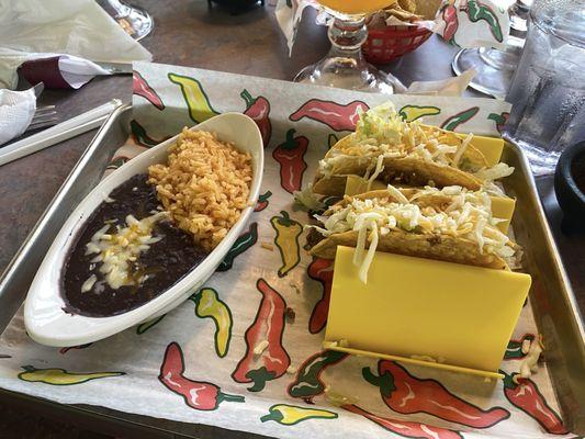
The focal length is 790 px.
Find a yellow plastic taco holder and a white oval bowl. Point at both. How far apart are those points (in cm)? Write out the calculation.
Yellow plastic taco holder: pixel (427, 304), depth ≈ 50.3 cm
White oval bowl: pixel (51, 269), depth ≈ 51.4 cm
Gap across the image ≈ 24.3 cm
Depth gap = 51.4 − 50.3 = 1.1 cm
Distance = √(gap across the image² + depth gap²) = √(24.3² + 1.1²) = 24.3 cm
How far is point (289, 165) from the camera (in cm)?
67.0
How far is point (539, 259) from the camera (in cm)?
56.3
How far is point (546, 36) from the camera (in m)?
0.634
